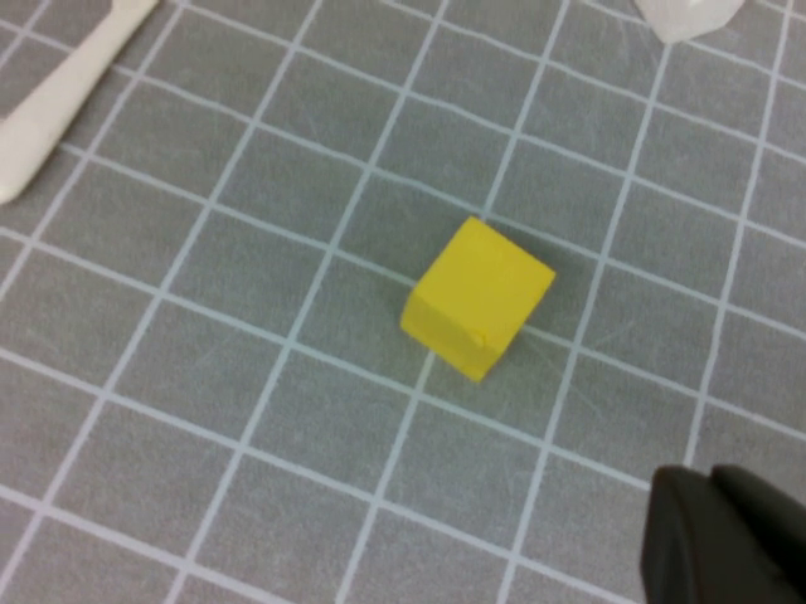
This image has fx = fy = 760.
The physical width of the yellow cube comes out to three centimetres.
